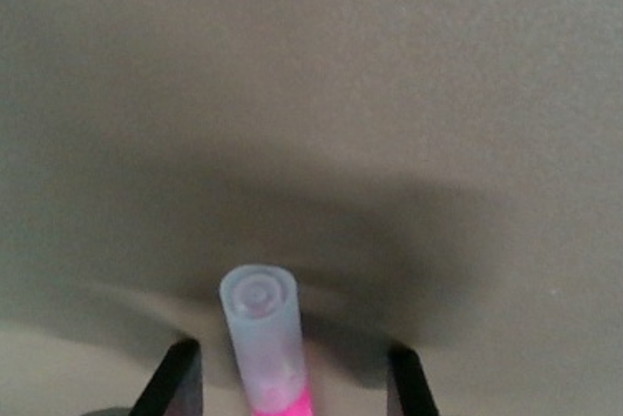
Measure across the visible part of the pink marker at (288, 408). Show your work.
Physical size ≈ 1.4 cm
Endpoints: (251, 415), (312, 405)
Size in the image = √((312 - 251)² + (415 - 405)²) = 62 px
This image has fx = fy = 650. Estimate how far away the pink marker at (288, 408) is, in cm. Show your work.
Distance = focal length · physical size / size in the image = 650 · 1.4 / 62 = 14.7 cm
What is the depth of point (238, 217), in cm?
12.3
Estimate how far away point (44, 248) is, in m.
0.13
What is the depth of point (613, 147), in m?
0.11
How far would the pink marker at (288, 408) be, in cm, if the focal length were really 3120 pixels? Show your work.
Distance = focal length · physical size / size in the image = 3120 · 1.4 / 62 = 70.5 cm
